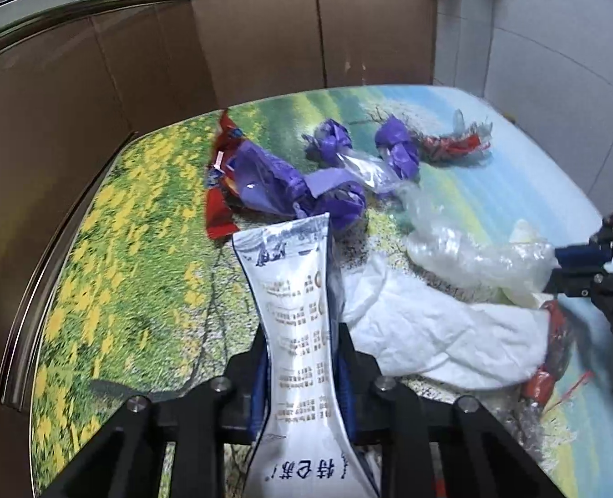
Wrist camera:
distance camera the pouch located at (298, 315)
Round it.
0.11 m

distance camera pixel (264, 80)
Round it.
0.95 m

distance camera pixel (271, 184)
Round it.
0.18 m

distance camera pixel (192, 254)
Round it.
0.20 m

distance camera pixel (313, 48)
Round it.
0.85 m

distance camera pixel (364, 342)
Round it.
0.12 m

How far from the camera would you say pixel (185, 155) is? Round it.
0.30 m

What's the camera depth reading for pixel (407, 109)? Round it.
0.32 m

